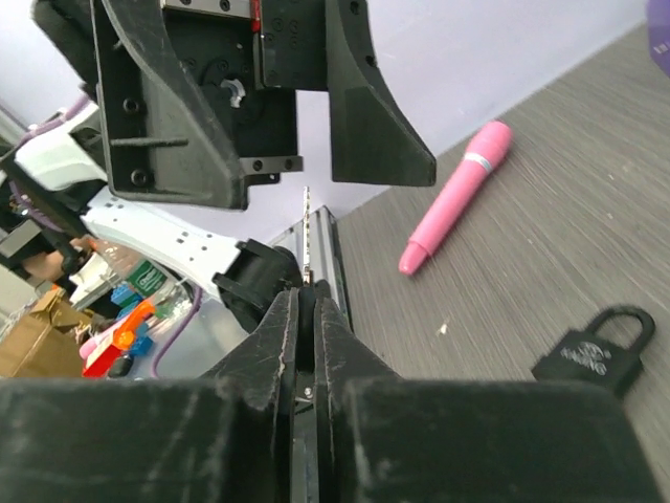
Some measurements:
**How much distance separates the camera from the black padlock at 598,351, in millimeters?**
328mm

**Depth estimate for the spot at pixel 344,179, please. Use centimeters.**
24.7cm

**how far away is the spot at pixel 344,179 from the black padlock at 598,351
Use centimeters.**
22.7cm

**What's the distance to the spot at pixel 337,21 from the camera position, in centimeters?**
23.6cm

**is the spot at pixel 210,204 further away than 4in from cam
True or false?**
true

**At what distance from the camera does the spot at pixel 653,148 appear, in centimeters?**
46.0cm

